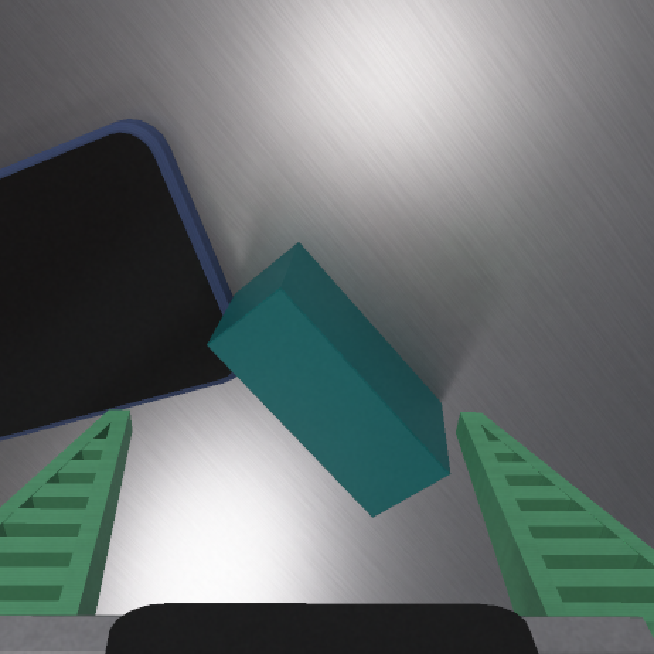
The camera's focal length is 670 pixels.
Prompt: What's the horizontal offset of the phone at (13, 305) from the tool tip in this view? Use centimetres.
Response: 7.1 centimetres left

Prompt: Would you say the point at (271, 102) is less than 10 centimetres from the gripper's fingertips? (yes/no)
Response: yes

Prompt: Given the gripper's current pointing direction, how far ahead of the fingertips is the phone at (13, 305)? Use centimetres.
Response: about 4.4 centimetres

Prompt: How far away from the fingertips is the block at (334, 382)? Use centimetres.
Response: about 1.2 centimetres

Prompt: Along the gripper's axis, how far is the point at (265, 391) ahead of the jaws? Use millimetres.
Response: about 9 millimetres

